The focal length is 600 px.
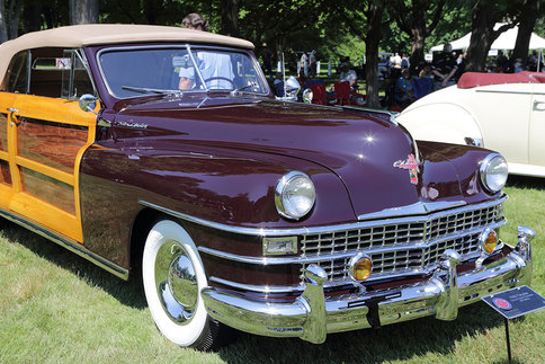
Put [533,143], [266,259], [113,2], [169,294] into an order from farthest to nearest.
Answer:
1. [113,2]
2. [533,143]
3. [169,294]
4. [266,259]

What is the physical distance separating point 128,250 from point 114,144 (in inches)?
27.8

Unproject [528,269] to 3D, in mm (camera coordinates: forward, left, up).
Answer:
(3429, -1448, -497)

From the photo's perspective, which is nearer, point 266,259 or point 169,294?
point 266,259

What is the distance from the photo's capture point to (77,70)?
4.09 metres

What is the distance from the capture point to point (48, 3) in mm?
21483

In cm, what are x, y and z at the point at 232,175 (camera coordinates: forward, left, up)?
(278, 19, 3)

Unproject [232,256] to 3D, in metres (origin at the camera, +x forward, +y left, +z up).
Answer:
(2.68, 0.18, -0.33)

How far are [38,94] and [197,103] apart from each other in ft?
5.48

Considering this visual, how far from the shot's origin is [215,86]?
4.17 m

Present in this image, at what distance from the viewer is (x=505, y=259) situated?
3.39 metres

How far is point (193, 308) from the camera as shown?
10.2 feet

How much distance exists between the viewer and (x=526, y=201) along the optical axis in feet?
21.3

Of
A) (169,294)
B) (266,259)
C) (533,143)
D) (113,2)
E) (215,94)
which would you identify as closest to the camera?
(266,259)

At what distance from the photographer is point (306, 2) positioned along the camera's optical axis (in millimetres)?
17723

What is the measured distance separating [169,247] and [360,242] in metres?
1.02

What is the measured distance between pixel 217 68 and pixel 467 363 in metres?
2.53

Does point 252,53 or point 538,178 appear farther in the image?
point 538,178

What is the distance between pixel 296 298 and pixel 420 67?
493 inches

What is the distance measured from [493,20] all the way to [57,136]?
14287 mm

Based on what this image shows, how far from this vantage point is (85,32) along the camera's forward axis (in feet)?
13.7

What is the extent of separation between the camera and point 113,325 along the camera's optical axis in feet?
11.3

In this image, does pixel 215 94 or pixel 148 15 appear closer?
pixel 215 94
